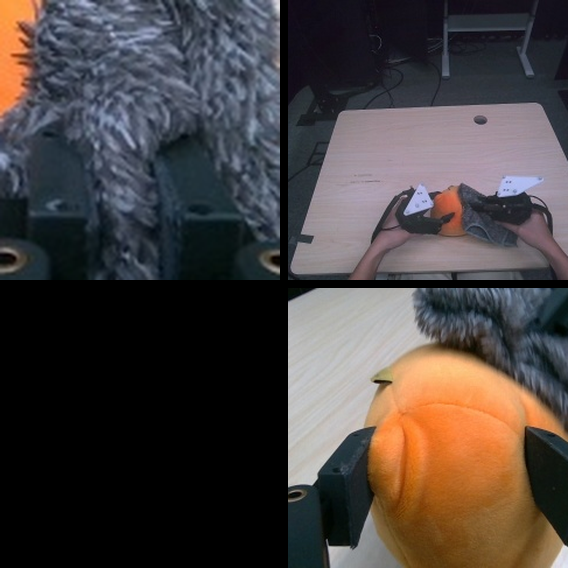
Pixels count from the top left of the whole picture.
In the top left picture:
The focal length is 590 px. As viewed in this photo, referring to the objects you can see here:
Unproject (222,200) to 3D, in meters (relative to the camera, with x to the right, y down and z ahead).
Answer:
(0.010, 0.008, 0.077)

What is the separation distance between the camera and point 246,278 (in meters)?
0.069

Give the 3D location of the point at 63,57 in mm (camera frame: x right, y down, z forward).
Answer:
(-13, -13, 93)

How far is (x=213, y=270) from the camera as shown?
76 mm

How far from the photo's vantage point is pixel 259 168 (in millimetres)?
96

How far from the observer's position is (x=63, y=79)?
9.3 cm

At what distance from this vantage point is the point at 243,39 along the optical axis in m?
0.095

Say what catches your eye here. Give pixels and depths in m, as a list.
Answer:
- cloth [154, 55]: 0.091 m

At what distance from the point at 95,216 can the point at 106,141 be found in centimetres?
1.2

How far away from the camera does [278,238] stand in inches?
3.83

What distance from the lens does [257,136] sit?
96mm

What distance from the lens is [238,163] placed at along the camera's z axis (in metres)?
0.095

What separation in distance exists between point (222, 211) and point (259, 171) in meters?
0.023
